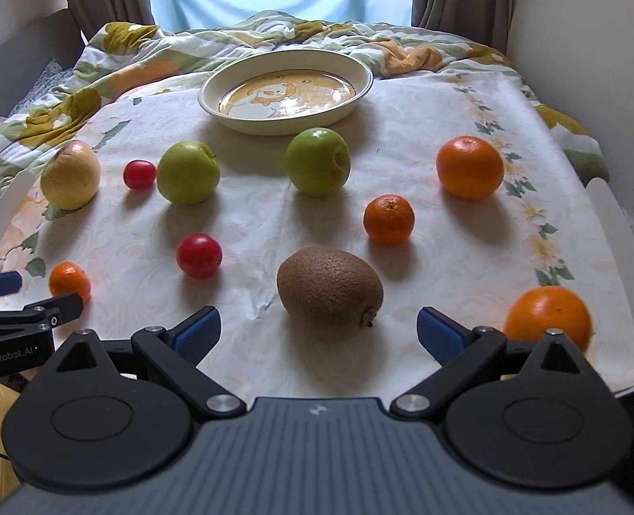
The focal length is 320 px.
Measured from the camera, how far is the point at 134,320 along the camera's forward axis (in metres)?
0.197

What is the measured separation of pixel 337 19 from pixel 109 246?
4.995 ft

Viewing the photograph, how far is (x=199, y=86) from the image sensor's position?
2.306ft

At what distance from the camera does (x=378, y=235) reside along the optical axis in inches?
8.38

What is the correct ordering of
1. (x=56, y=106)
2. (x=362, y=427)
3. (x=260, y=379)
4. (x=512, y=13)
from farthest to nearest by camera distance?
1. (x=512, y=13)
2. (x=56, y=106)
3. (x=260, y=379)
4. (x=362, y=427)

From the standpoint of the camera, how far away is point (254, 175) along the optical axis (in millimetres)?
273

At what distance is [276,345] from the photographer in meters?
0.185

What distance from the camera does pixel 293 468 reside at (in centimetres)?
4.3

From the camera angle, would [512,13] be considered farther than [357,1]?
No

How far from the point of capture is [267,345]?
18.6 centimetres

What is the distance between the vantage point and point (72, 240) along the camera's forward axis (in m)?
0.243

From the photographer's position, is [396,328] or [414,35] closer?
[396,328]

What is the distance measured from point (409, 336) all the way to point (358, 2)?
1.575 metres

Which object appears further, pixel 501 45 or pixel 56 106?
pixel 501 45

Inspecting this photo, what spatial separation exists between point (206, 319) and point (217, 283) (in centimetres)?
10.0

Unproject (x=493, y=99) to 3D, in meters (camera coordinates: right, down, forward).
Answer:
(0.234, -0.204, 0.342)

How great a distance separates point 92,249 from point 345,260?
221 millimetres

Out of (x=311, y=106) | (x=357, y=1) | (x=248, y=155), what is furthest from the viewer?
(x=357, y=1)

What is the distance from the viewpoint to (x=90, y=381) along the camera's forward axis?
5.6 cm

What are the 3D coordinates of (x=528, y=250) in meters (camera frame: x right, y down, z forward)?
(0.164, -0.002, 0.213)

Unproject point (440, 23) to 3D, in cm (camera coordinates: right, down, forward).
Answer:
(54.8, -101.4, 105.9)

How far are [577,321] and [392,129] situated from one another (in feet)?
0.813

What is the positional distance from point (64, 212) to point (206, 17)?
4.989 ft
